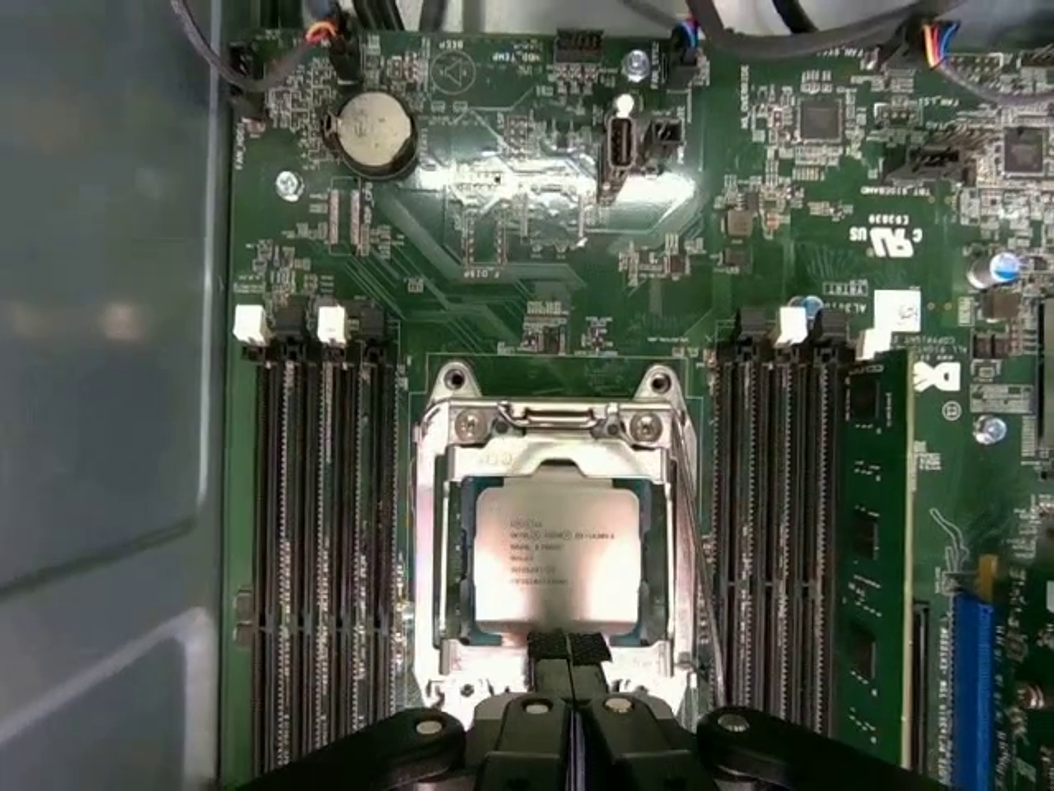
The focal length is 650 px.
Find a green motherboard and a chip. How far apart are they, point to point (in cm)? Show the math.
Green motherboard: at (832, 185), depth: about 18.0 cm
Chip: at (817, 114), depth: about 18.0 cm
Gap across the image: about 2.0 cm
Depth gap = 18.0 - 18.0 = 0.0 cm
Straight-line distance = sqrt(gap across the image^2 + depth gap^2) = sqrt(2.0^2 + 0.0^2) = 2.0 cm
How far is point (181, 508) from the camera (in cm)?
15.9
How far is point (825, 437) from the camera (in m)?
0.174
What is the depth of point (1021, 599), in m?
0.159
